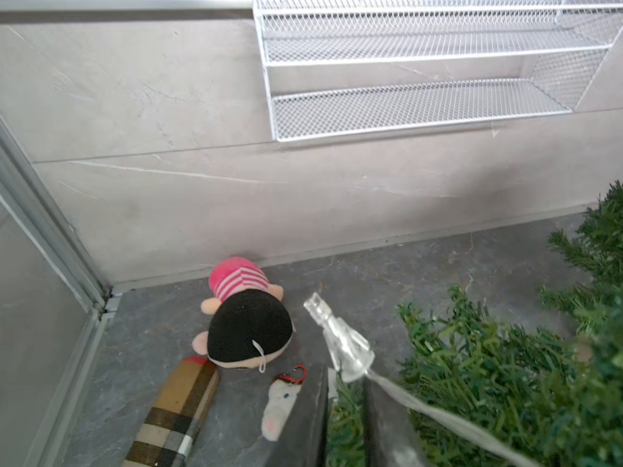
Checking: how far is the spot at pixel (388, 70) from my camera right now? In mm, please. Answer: 438
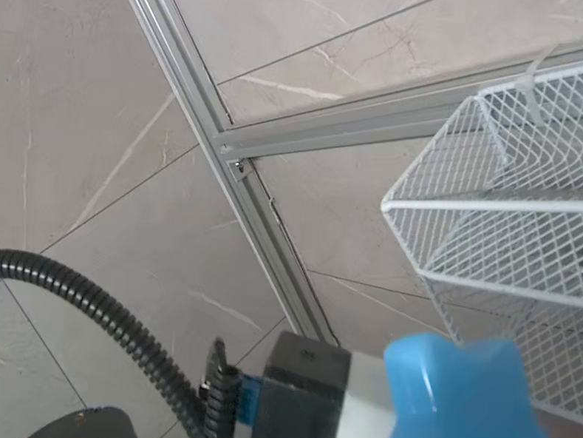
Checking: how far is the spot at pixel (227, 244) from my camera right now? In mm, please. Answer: 622
